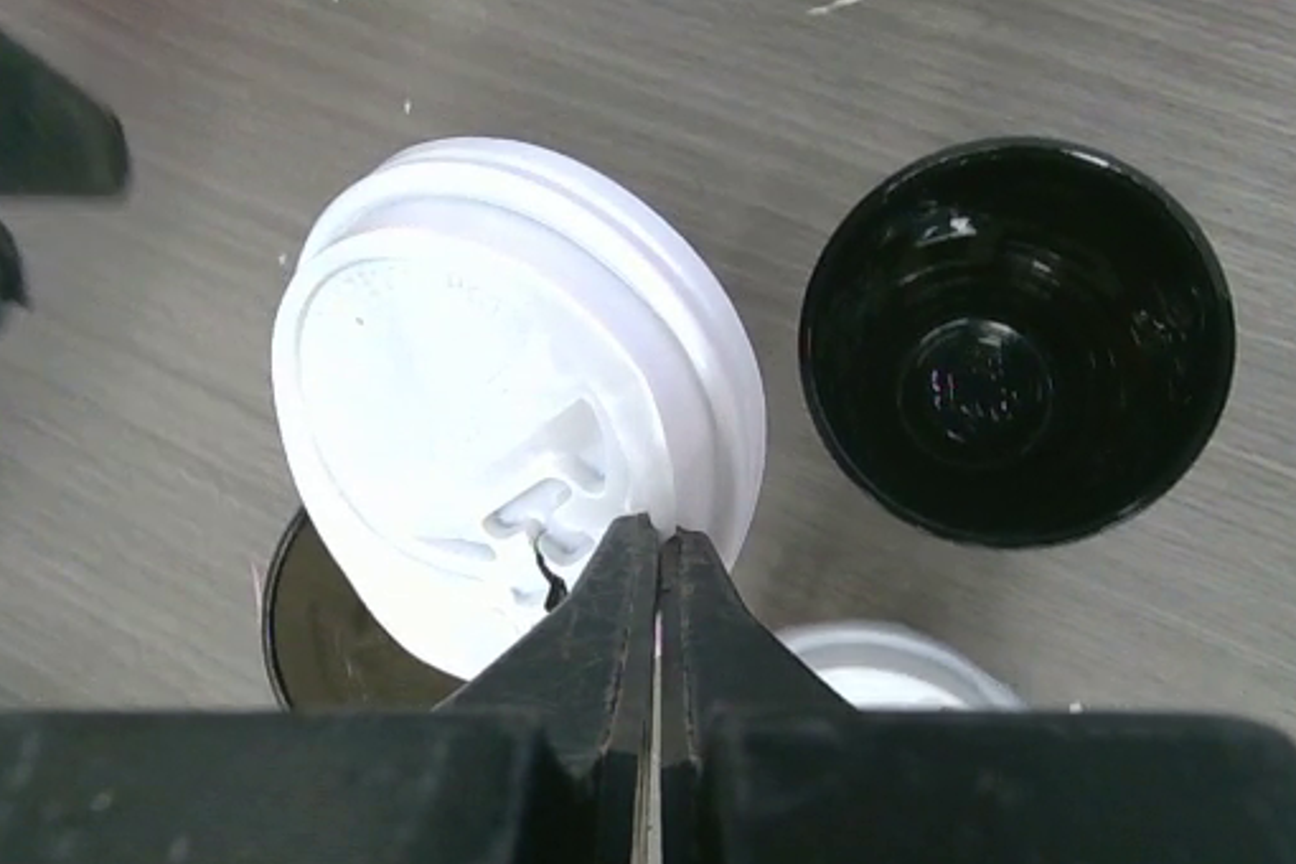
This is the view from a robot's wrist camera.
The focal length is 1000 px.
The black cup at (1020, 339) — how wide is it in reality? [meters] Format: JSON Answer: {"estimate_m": 0.088}
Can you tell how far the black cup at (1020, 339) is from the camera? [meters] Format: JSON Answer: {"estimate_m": 0.297}
